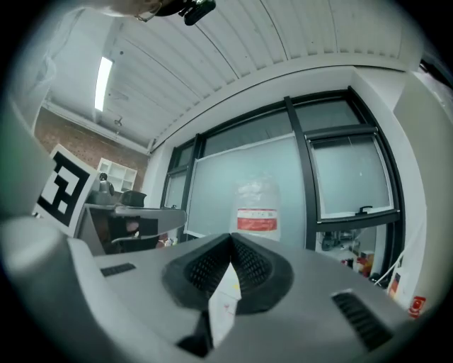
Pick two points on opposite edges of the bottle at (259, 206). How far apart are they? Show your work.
True span ≈ 21.7 cm
Edge pixels: (234, 202), (279, 210)
Span in pixels = √((279 - 234)² + (210 - 202)²) = 46 px
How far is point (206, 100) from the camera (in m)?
1.477
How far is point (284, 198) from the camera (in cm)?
91.3
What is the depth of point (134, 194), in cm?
87.0
